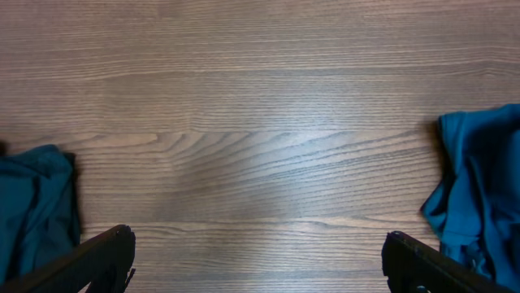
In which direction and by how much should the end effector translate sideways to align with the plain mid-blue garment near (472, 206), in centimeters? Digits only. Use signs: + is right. 27.8
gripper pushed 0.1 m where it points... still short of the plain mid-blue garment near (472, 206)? Yes.
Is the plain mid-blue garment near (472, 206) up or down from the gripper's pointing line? down
